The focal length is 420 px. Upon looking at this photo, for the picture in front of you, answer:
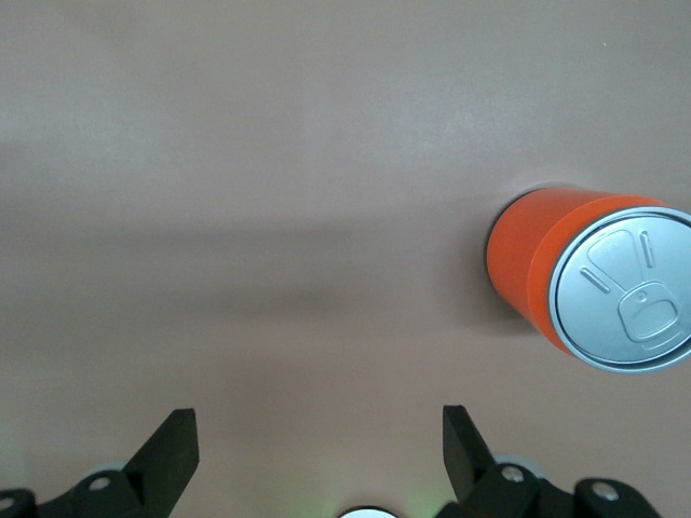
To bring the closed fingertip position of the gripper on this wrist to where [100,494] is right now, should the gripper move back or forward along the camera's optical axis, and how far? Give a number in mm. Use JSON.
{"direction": "back", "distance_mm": 64}

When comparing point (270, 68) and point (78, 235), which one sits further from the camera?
point (78, 235)

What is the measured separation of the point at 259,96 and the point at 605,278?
47.4 centimetres

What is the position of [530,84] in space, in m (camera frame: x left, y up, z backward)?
(-0.239, 0.231, -0.544)

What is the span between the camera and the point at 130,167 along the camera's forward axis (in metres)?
0.605

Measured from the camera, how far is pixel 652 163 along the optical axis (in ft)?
1.813

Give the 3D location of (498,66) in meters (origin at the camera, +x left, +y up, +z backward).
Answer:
(-0.196, 0.254, -0.543)

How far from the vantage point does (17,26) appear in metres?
0.575

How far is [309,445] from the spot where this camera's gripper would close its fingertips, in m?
0.572

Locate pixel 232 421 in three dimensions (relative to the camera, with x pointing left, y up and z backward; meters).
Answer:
(0.189, -0.263, -0.680)

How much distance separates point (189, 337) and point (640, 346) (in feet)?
1.947

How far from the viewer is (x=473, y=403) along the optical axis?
0.643m

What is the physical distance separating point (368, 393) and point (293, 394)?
0.120 meters

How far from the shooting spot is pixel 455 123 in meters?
0.561

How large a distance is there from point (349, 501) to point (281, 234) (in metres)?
0.461

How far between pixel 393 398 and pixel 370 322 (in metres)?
0.131

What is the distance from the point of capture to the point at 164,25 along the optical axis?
1.841 ft

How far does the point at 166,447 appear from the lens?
4.96 inches

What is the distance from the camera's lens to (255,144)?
586 mm

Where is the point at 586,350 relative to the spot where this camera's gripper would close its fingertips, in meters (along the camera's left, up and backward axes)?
(-0.250, -0.030, -0.252)

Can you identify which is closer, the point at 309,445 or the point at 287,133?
the point at 287,133

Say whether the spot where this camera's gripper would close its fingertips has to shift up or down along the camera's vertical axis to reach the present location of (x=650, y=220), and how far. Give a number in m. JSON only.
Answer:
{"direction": "up", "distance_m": 0.097}

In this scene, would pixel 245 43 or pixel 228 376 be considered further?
pixel 228 376

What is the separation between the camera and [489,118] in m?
0.556

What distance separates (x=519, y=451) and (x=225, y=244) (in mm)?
559
